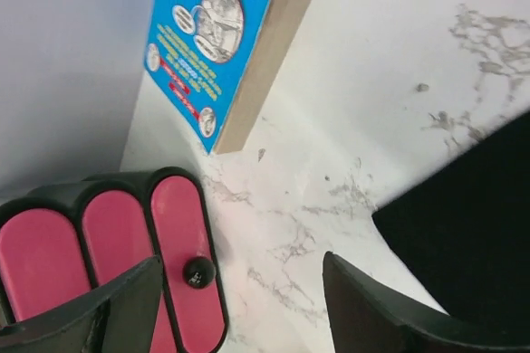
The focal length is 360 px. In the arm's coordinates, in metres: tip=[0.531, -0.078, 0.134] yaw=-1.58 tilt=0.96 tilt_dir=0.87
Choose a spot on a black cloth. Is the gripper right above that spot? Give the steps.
Black cloth: at (458, 230)
Where the gripper would land: (375, 209)
Gap right in the image ~ 0.047 m
Gap up in the image ~ -0.002 m
Image right, in the arm's axes = (cos(yaw), sin(yaw)) = (cos(-1.58), sin(-1.58)) = (-0.009, -1.000)
Image up, in the arm's axes = (-sin(yaw), cos(yaw)) = (1.000, -0.009)
Move = gap right * image right + gap up * image up = 0.047 * (-0.009, -1.000) + (-0.002) * (1.000, -0.009) = (-0.002, -0.047) m
Target = tip + move = (0.531, -0.078) + (-0.002, -0.047) = (0.529, -0.125) m
Distance to move = sqrt((-0.002)**2 + (-0.047)**2) = 0.047 m
Lined up (within 0.02 m)? 0.047 >= 0.02, so no
